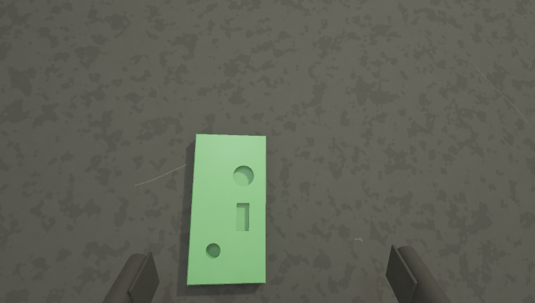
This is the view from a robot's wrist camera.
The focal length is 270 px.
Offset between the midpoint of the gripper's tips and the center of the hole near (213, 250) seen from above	1 inch
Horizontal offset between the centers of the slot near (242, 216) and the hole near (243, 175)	1 inch
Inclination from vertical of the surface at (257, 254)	90°
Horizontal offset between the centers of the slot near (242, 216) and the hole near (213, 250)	1 inch
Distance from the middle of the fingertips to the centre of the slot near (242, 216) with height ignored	1 inch
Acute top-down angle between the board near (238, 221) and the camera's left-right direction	90°
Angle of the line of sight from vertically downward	14°
